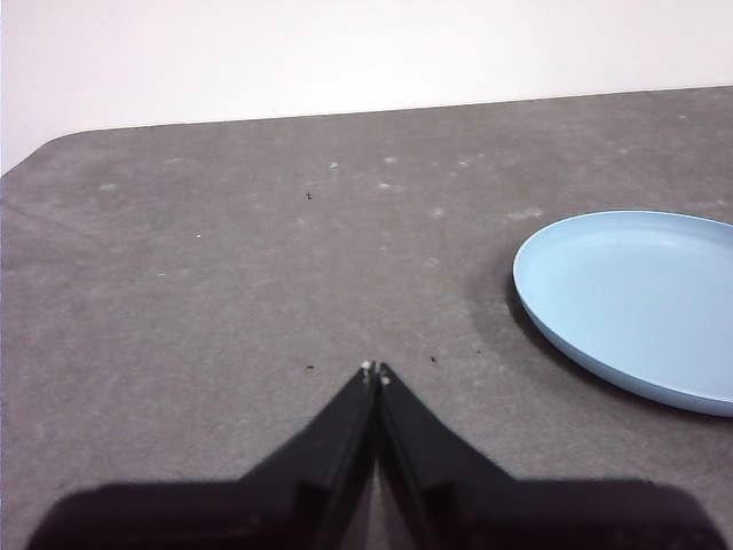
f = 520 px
camera-to-spot at (x=171, y=320) distance = 13.6 inches
depth reading for the spot at (x=124, y=182) = 21.6 inches
depth excess of the spot at (x=306, y=173) over the spot at (x=68, y=283) = 6.6 inches
the spot at (x=507, y=380) distance from lens = 11.5 inches
camera range to the spot at (x=486, y=65) = 28.7 inches
distance from the spot at (x=306, y=173) to the spot at (x=486, y=65) = 13.4 inches
the spot at (x=160, y=130) depth estimate = 27.3 inches
